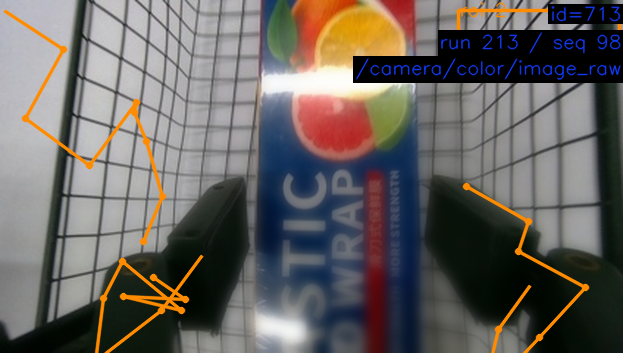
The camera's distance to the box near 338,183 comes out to 97 millimetres.
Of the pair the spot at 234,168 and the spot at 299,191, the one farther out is the spot at 234,168.
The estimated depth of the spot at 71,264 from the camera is 183 millimetres.
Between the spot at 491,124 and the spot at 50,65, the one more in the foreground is the spot at 491,124.
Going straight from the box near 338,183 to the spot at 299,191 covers 13 millimetres.
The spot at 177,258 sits 66 millimetres from the camera.
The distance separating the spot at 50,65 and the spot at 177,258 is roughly 213 millimetres.
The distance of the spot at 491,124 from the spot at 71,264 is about 235 millimetres.
